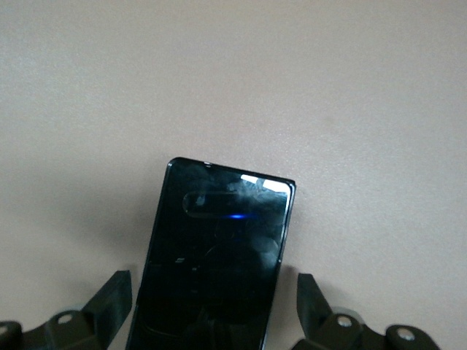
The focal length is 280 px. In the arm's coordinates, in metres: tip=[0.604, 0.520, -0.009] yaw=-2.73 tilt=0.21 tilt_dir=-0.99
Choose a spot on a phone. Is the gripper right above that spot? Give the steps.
Phone: at (215, 255)
Where the gripper would land: (216, 278)
Offset right in the picture ≈ 0.001 m
Offset up in the picture ≈ 0.017 m
Picture right, in the arm's axes = (cos(yaw), sin(yaw)) = (cos(-2.73), sin(-2.73)) = (-0.916, -0.400)
Picture up, in the arm's axes = (-sin(yaw), cos(yaw)) = (0.400, -0.916)
Move = offset right * picture right + offset up * picture up = 0.001 * (-0.916, -0.400) + 0.017 * (0.400, -0.916) = (0.006, -0.016) m
Target = tip + move = (0.604, 0.520) + (0.006, -0.016) = (0.610, 0.504) m
Length of the move = sqrt(0.006^2 + (-0.016)^2) = 0.017 m
Lined up (within 0.02 m)? 0.017 < 0.02, so yes
